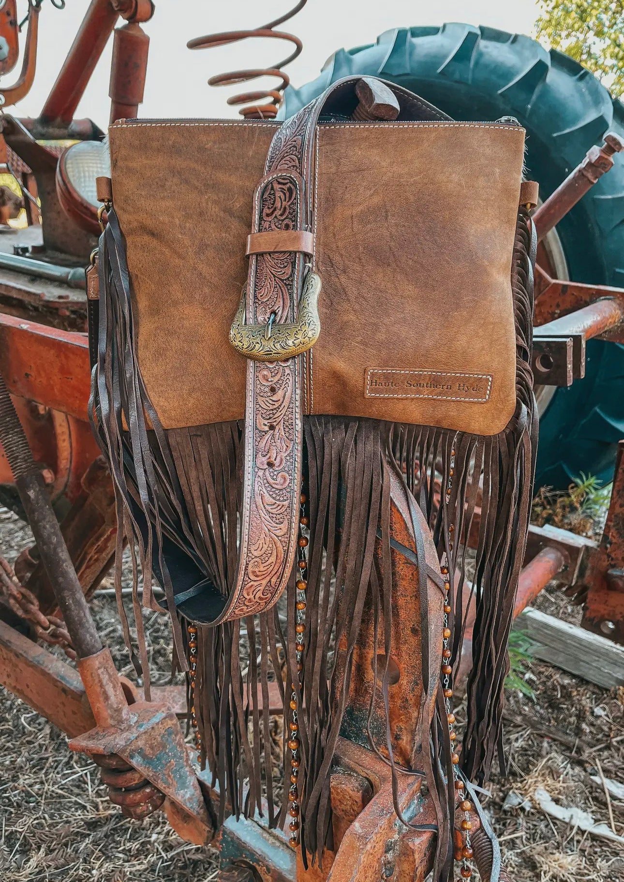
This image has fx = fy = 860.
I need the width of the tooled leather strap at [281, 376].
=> The estimated width of the tooled leather strap at [281, 376] is 0.033 m.
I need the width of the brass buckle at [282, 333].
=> The estimated width of the brass buckle at [282, 333] is 0.061 m.
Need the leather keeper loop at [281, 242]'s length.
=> The estimated length of the leather keeper loop at [281, 242] is 0.045 m.
